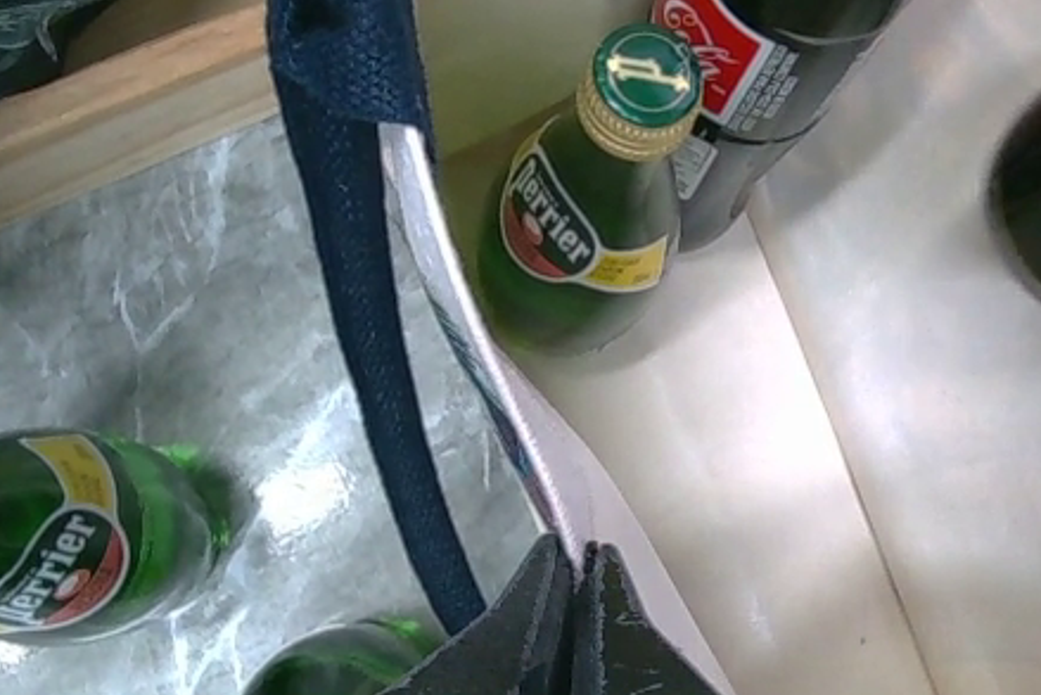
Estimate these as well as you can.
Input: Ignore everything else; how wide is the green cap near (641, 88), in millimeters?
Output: 25
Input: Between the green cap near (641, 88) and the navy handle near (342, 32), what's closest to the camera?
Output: navy handle
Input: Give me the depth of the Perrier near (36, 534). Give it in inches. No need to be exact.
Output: 9
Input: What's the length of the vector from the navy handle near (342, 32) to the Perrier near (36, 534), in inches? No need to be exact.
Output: 6
